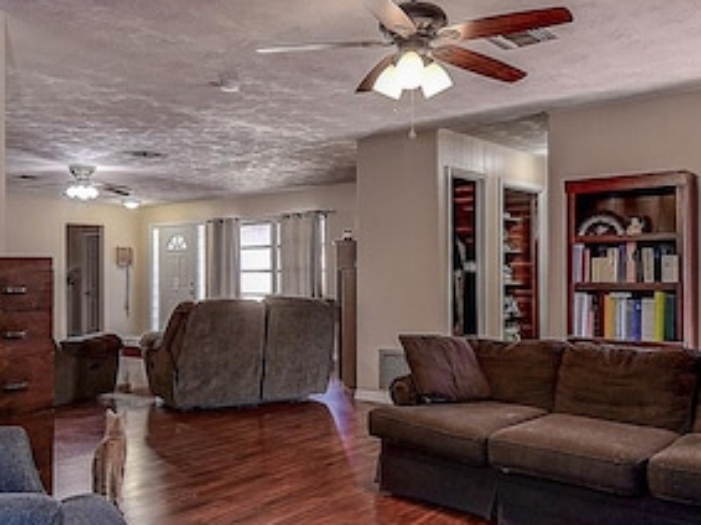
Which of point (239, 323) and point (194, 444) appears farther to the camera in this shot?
point (239, 323)

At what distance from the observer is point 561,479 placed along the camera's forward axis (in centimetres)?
338

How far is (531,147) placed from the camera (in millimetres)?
7781

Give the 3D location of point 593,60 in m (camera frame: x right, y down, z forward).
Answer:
(1.37, -1.16, 4.42)

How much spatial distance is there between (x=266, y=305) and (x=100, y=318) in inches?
242

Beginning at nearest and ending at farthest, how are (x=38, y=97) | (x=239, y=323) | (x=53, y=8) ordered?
(x=53, y=8) < (x=38, y=97) < (x=239, y=323)

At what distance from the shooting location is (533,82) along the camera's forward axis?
494cm

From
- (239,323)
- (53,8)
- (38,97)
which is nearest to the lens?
(53,8)

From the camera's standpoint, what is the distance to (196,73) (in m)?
4.51

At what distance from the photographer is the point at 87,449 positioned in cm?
500

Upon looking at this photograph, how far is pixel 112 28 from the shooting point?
3667 millimetres

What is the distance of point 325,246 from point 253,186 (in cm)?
129

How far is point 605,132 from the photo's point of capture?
560cm

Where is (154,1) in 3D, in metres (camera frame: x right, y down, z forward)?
(-0.88, -1.17, 3.31)

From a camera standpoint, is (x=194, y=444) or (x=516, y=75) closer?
(x=516, y=75)

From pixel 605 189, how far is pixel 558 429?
90.7 inches

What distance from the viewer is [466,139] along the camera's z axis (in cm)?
687

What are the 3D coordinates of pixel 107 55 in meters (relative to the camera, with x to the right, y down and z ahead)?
(-1.37, -1.16, 4.13)

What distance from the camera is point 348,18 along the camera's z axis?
3603 mm

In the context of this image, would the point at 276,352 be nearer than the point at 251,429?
No

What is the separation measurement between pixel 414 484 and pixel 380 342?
2.97 meters

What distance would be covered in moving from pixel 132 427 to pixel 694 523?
4.03 meters

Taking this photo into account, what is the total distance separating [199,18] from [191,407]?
3875mm
